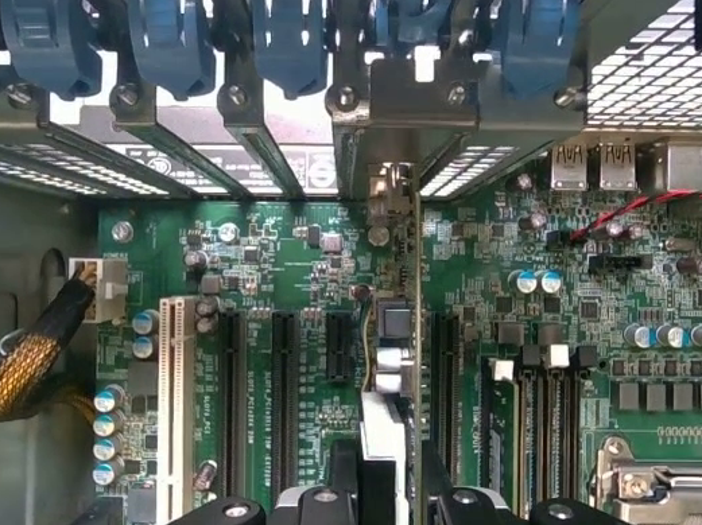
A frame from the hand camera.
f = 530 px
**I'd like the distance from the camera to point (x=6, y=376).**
about 13.9 cm

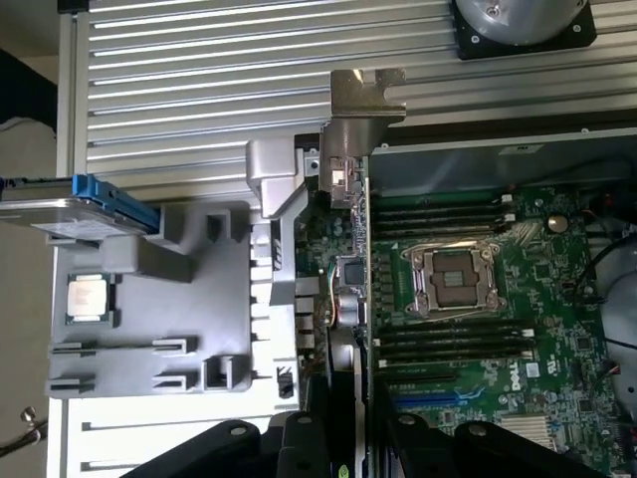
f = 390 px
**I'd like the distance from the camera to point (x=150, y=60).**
about 48.7 cm

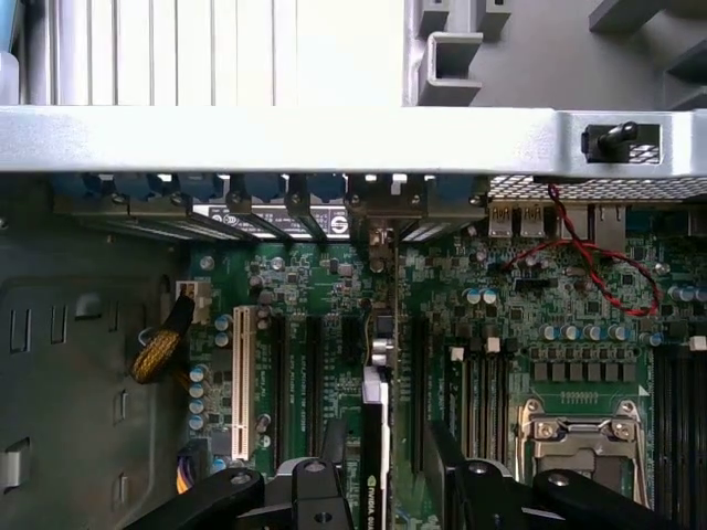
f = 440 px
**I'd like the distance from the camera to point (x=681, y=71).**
about 26.0 cm

